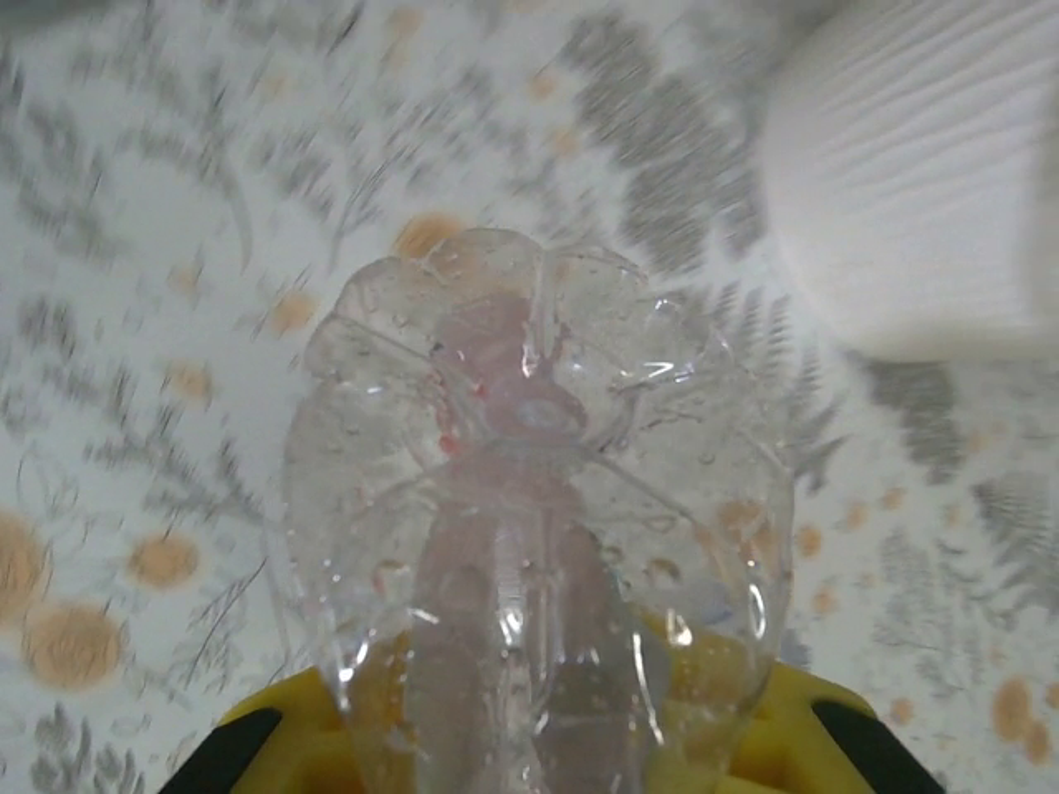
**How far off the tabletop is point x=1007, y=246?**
about 0.122 metres

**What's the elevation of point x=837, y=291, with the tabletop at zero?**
about 0.030 metres

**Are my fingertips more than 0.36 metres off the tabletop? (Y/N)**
N

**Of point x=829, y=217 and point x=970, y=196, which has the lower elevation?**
point x=829, y=217

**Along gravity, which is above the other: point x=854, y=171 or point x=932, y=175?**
point x=932, y=175

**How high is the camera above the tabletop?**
about 0.277 metres

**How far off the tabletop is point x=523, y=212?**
about 0.000 metres

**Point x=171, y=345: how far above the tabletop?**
about 0.000 metres

